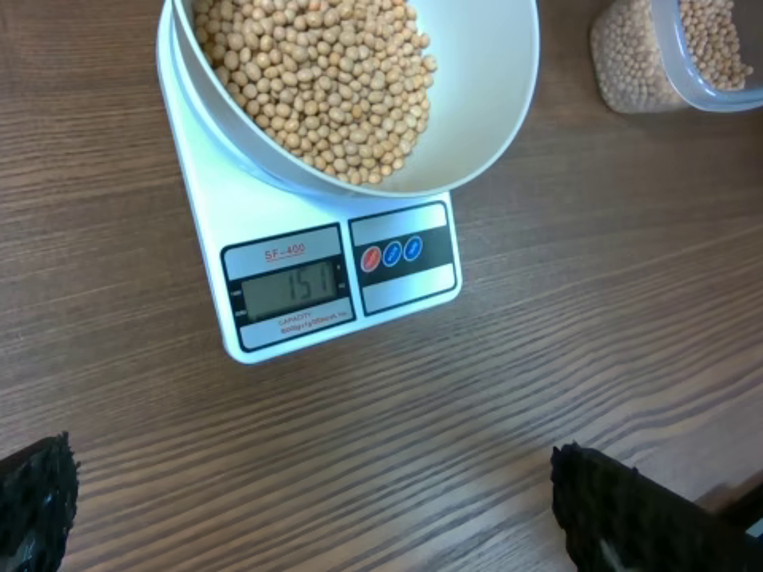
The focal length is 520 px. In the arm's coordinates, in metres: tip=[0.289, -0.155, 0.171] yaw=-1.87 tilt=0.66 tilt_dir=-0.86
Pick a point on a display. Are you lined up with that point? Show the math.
Display: pixel (285, 291)
Going straight down, the gripper lands at: (189, 380)
Offset right in the picture ≈ 0.045 m
Offset up in the picture ≈ 0.046 m
Picture right, in the arm's axes = (cos(yaw), sin(yaw)) = (cos(-1.87), sin(-1.87)) = (-0.295, -0.956)
Picture up, in the arm's axes = (-sin(yaw), cos(yaw)) = (0.956, -0.295)
Move = offset right × picture right + offset up × picture up = 0.045 × (-0.295, -0.956) + 0.046 × (0.956, -0.295) = (0.031, -0.057) m
Goal = tip + move = (0.289, -0.155) + (0.031, -0.057) = (0.320, -0.212) m
Length of the move = √(0.031² + (-0.057)²) = 0.065 m
Lined up (within 0.02 m)? 0.065 ≥ 0.02, so no
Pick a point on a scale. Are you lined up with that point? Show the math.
Scale: pixel (328, 264)
Going straight down, the gripper lands at: (189, 380)
Offset right in the picture ≈ 0.069 m
Offset up in the picture ≈ 0.062 m
Picture right, in the arm's axes = (cos(yaw), sin(yaw)) = (cos(-1.87), sin(-1.87)) = (-0.295, -0.956)
Picture up, in the arm's axes = (-sin(yaw), cos(yaw)) = (0.956, -0.295)
Move = offset right × picture right + offset up × picture up = 0.069 × (-0.295, -0.956) + 0.062 × (0.956, -0.295) = (0.039, -0.084) m
Goal = tip + move = (0.289, -0.155) + (0.039, -0.084) = (0.328, -0.239) m
Length of the move = √(0.039² + (-0.084)²) = 0.093 m
Lined up (within 0.02 m)? 0.093 ≥ 0.02, so no
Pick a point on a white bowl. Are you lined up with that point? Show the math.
White bowl: pixel (482, 32)
Going straight down, the gripper lands at: (189, 380)
Offset right in the picture ≈ 0.128 m
Offset up in the picture ≈ 0.176 m
Picture right, in the arm's axes = (cos(yaw), sin(yaw)) = (cos(-1.87), sin(-1.87)) = (-0.295, -0.956)
Picture up, in the arm's axes = (-sin(yaw), cos(yaw)) = (0.956, -0.295)
Move = offset right × picture right + offset up × picture up = 0.128 × (-0.295, -0.956) + 0.176 × (0.956, -0.295) = (0.130, -0.174) m
Goal = tip + move = (0.289, -0.155) + (0.130, -0.174) = (0.419, -0.329) m
Length of the move = √(0.130² + (-0.174)²) = 0.217 m
Lined up (within 0.02 m)? 0.217 ≥ 0.02, so no
